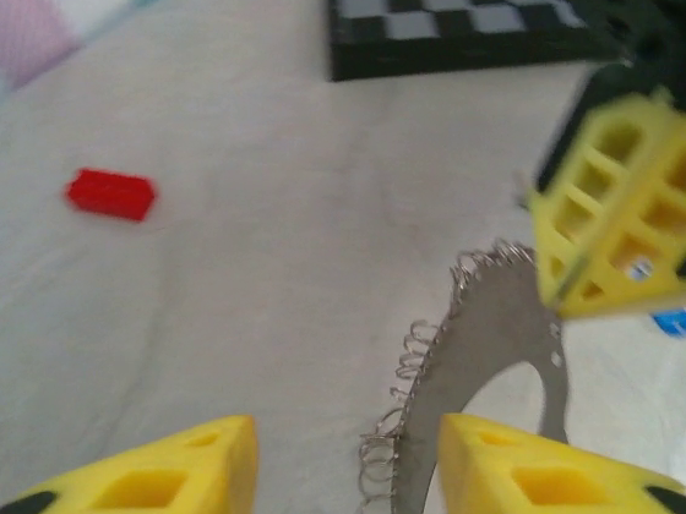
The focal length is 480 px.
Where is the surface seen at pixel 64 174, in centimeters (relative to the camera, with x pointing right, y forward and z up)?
(-24.3, 41.7, 7.2)

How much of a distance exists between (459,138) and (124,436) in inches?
13.44

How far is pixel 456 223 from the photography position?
0.37 m

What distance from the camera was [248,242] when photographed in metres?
0.37

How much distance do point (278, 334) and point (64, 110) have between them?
32.9cm

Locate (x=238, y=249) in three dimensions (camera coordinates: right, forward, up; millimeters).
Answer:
(-79, 366, 6)

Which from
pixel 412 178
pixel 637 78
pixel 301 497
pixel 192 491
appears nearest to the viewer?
pixel 192 491

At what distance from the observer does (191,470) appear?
0.230 feet

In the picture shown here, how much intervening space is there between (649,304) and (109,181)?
38.0cm

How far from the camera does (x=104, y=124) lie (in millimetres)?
449

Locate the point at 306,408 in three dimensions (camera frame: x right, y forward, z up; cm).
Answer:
(-2.2, 29.8, -9.4)

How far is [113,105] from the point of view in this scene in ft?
1.52

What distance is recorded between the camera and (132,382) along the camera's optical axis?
1.026 feet

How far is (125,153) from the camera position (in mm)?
428

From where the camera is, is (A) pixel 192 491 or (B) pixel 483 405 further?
(B) pixel 483 405

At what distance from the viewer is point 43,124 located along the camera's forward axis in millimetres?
455

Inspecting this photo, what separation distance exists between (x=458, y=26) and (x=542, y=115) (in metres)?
0.11

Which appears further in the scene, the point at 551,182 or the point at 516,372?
the point at 516,372

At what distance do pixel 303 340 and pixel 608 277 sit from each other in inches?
8.81

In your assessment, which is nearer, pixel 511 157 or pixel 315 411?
pixel 315 411

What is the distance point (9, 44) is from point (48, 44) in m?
0.04

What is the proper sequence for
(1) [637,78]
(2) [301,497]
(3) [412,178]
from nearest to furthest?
(1) [637,78]
(2) [301,497]
(3) [412,178]

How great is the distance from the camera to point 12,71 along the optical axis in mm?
488
